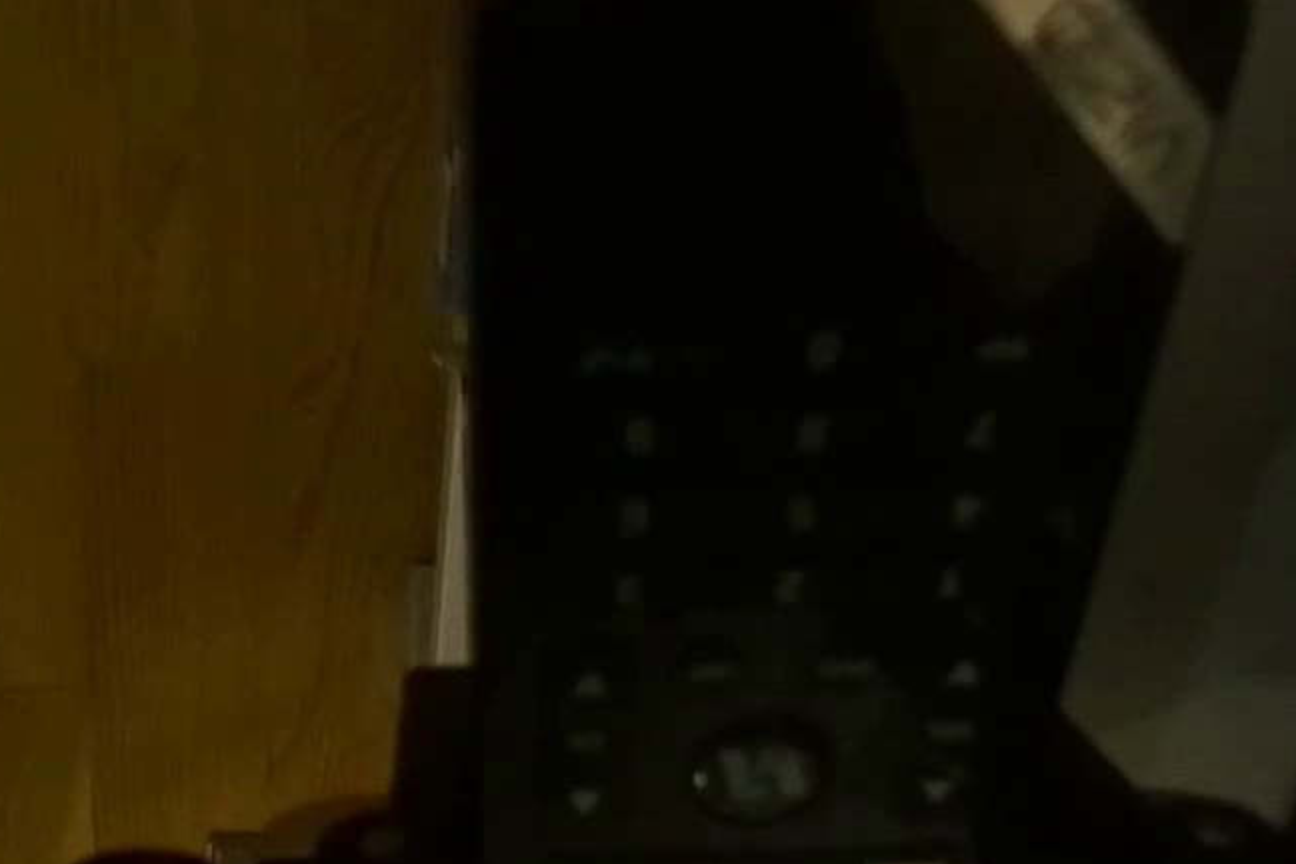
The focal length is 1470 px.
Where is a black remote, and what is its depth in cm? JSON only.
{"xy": [829, 231], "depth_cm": 11.6}
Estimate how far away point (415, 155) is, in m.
0.737
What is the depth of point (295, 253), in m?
0.760
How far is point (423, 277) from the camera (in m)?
0.771
